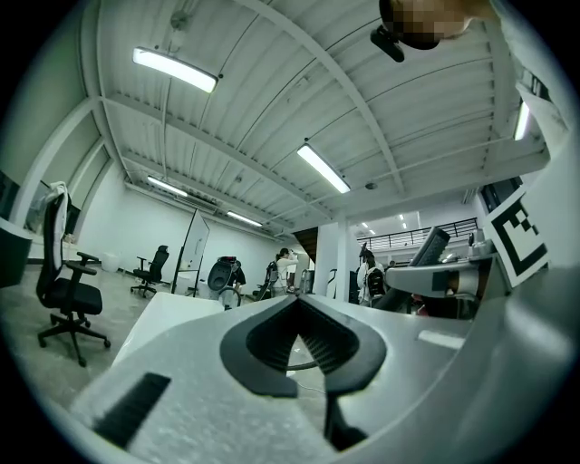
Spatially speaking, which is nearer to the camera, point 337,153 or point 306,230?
point 337,153

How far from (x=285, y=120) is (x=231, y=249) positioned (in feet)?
14.64

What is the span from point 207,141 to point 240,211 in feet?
9.27

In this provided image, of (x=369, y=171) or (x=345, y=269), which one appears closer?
(x=369, y=171)

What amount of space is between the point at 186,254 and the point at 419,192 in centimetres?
416.3

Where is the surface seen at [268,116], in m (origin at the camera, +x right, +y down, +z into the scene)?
(-0.342, -1.520, 1.511)

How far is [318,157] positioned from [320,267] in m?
3.00

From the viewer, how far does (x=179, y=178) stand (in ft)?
8.85

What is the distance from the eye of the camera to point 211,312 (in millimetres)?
1096

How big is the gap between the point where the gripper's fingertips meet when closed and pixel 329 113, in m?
2.04

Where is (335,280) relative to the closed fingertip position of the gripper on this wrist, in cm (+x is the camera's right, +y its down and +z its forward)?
(111.2, 132.2, 336.7)

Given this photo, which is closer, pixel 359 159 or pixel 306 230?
pixel 359 159

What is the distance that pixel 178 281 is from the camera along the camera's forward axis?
2.98 meters

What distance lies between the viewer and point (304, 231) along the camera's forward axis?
4.98 m

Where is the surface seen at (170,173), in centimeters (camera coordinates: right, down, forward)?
(-302.5, -137.8, 254.1)

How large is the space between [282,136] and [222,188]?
7.282 feet

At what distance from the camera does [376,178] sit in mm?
2042

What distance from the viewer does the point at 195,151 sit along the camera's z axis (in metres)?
2.10

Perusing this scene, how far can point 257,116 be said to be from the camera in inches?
59.51

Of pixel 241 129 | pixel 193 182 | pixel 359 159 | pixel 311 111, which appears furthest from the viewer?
pixel 193 182

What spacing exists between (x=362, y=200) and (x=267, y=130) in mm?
2564

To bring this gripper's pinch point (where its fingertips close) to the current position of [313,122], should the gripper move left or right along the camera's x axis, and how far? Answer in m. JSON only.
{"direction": "right", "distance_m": 0.245}

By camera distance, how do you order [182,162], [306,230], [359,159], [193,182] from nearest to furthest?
1. [359,159]
2. [182,162]
3. [193,182]
4. [306,230]

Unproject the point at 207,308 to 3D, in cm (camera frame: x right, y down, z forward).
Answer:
(-90.2, 82.9, 117.6)

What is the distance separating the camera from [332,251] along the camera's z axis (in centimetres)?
399.6

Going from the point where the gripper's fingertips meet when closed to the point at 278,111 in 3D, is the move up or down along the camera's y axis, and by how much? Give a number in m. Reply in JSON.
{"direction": "up", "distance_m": 1.585}

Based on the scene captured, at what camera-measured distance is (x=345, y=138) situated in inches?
66.25
